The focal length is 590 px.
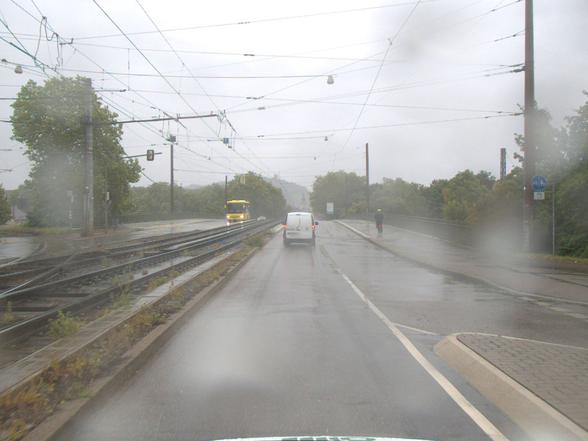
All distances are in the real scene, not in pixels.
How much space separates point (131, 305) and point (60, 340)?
2.56 metres

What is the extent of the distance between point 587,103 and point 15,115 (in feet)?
180

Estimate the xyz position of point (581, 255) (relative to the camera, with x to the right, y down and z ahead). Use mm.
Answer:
(10762, 1254, 22161)

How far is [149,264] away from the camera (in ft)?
61.3

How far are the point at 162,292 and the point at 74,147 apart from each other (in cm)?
5609

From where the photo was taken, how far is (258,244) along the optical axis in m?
28.9

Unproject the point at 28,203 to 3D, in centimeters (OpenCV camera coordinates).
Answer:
(-2716, -164, 6078)

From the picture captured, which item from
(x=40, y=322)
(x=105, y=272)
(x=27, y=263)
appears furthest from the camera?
(x=27, y=263)

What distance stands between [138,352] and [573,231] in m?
22.5

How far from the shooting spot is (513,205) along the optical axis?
2668cm

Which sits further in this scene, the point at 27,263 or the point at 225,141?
the point at 225,141

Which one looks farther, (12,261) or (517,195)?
(517,195)

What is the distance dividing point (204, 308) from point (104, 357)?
14.5 feet

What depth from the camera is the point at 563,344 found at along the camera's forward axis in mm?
6627

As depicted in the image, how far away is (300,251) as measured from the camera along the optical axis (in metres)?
31.0

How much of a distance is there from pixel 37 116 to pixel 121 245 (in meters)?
35.8

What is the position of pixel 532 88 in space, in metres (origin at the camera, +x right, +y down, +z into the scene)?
(10.19, -5.39, 25.24)

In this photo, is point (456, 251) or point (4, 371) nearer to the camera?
point (4, 371)

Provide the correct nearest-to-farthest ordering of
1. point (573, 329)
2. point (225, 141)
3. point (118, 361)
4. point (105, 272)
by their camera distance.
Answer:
1. point (118, 361)
2. point (573, 329)
3. point (105, 272)
4. point (225, 141)

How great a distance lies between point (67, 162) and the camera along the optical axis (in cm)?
5908

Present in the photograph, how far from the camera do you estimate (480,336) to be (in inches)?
284

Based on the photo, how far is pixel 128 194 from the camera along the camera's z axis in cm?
6411

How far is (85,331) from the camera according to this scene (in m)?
7.04
